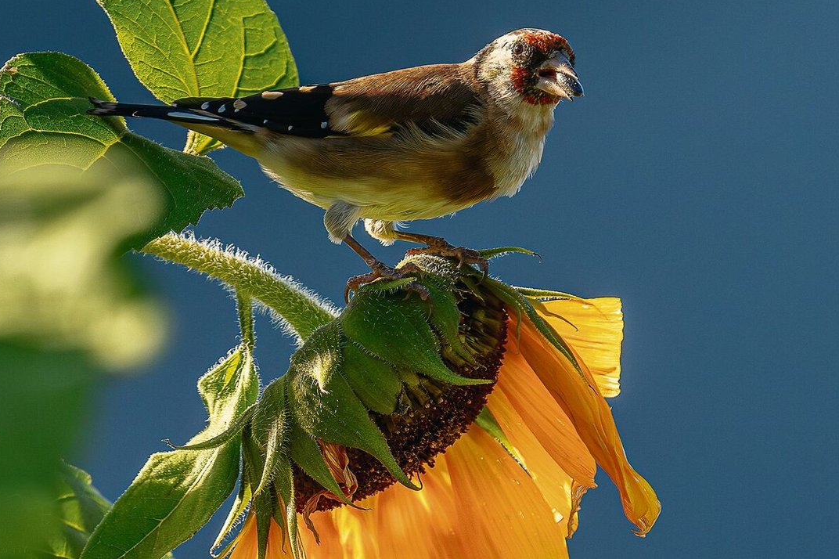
1. Can you tell me whether the large green leaf at (91, 139) or the bird is closer to the camera?
large green leaf
2. What's the physical length of the yellow petal at (586, 418) (cm)?
5.6
3. Estimate depth: the yellow petal at (586, 418). I need it in cm.
34.7
4. Along whichever side is longest, how long is the bird (cm)?
13.2
